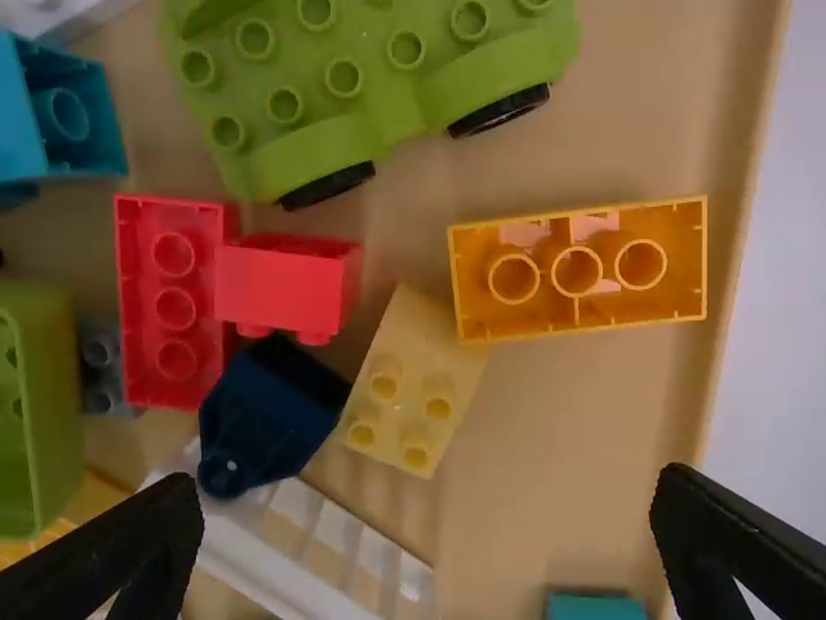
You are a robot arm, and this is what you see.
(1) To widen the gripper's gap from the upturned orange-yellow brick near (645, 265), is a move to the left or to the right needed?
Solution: left
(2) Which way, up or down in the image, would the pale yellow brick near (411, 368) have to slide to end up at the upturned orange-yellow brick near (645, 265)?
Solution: up
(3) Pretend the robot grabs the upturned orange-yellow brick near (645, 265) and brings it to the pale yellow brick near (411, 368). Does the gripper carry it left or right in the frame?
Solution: left
